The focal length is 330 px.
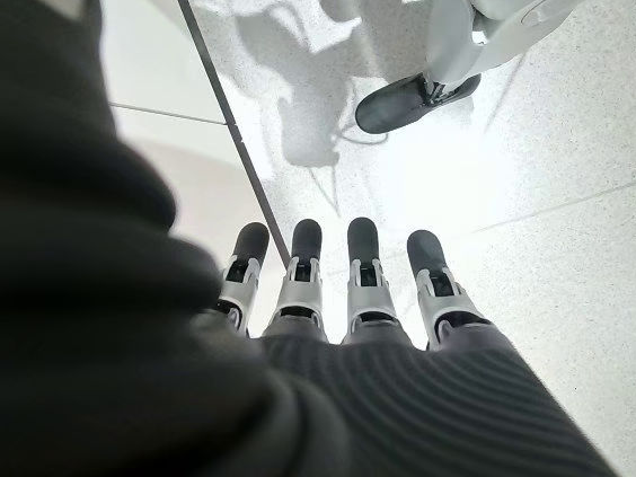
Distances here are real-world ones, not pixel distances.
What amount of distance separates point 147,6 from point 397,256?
47.7 centimetres

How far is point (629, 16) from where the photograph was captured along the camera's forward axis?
1.405 feet

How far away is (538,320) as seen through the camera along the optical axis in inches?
20.96

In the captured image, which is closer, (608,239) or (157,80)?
(157,80)

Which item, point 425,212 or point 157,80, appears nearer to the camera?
point 157,80

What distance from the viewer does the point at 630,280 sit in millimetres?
493

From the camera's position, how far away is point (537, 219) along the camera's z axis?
0.504 m

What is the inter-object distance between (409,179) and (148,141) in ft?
1.242

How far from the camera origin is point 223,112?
1.522 ft

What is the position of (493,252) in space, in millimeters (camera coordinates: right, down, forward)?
(271, 21, 527)

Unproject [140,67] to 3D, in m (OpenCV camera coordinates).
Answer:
(-0.176, -0.170, 0.322)

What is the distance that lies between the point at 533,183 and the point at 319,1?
0.417 m

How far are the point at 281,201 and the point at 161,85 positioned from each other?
0.866ft

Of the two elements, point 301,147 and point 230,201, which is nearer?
point 230,201

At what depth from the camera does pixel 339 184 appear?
0.551 m

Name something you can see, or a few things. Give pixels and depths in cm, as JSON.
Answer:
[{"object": "floor", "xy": [561, 166], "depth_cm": 48.4}]

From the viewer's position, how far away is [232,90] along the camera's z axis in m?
0.545

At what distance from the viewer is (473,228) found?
0.527m
